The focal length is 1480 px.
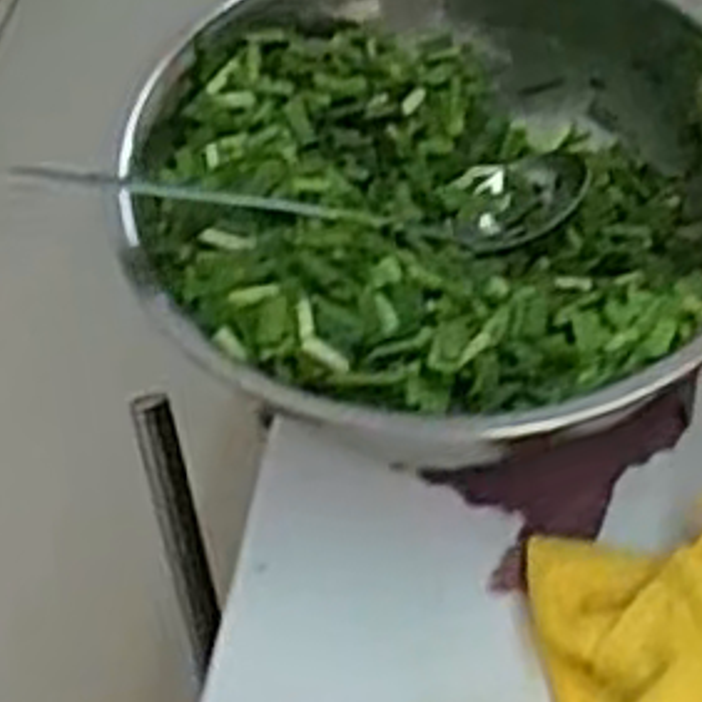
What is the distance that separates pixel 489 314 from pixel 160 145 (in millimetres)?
167

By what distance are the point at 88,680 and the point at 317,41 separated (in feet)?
3.069

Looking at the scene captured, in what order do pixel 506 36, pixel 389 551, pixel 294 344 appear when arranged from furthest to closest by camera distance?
pixel 506 36 > pixel 389 551 > pixel 294 344

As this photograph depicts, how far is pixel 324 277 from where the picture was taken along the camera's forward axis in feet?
1.698

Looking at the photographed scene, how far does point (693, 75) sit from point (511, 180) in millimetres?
89

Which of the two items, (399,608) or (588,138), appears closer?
(399,608)

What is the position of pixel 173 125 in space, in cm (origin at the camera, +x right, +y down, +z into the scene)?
(-7.1, -9.1, 60.0)

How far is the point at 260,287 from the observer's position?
520 mm

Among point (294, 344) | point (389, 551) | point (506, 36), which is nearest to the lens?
point (294, 344)

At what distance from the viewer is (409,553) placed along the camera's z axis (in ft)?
1.821

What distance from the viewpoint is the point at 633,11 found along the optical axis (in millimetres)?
631

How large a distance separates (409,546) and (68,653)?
98.2 cm

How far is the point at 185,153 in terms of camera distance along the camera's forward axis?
1.967 feet

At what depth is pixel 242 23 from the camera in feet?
2.063

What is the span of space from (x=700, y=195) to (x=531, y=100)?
0.093 meters

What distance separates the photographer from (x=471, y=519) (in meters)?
0.556

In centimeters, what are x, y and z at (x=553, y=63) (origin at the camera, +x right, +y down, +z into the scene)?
(9.0, -12.7, 65.0)

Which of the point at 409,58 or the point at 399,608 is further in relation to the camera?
the point at 409,58

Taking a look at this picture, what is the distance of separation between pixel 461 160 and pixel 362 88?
0.180ft

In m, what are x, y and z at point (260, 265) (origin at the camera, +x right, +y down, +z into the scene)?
(-0.032, -0.031, 0.529)

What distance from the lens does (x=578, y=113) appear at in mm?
656

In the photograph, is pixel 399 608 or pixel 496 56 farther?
pixel 496 56

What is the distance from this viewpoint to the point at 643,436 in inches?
21.82
